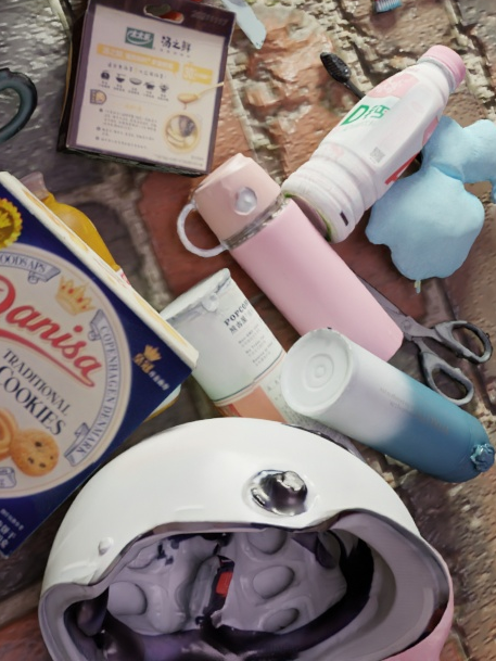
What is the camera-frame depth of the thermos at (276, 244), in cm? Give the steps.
Edge pixels: (205, 177), (388, 360)
True size across the view ~ 20.5 cm
Size in the image = sqrt((388 - 205)**2 + (360 - 177)**2) = 259 px
Focal length ~ 1000 px
Distance = focal length * true size / size in the image = 1000 * 20.5 / 259 = 79.2 cm
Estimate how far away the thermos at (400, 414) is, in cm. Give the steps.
Edge pixels: (285, 357), (494, 462)
True size across the view ~ 18.0 cm
Size in the image = sqrt((494 - 285)**2 + (462 - 357)**2) = 234 px
Distance = focal length * true size / size in the image = 1000 * 18.0 / 234 = 76.9 cm
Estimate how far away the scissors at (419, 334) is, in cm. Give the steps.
Edge pixels: (362, 283), (489, 337)
True size across the view ~ 11.9 cm
Size in the image = sqrt((489 - 362)**2 + (337 - 283)**2) = 138 px
Distance = focal length * true size / size in the image = 1000 * 11.9 / 138 = 86.2 cm
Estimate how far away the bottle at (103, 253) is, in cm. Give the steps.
Edge pixels: (39, 172), (165, 409)
True size across the view ~ 19.1 cm
Size in the image = sqrt((165 - 39)**2 + (409 - 172)**2) = 268 px
Distance = focal length * true size / size in the image = 1000 * 19.1 / 268 = 71.3 cm
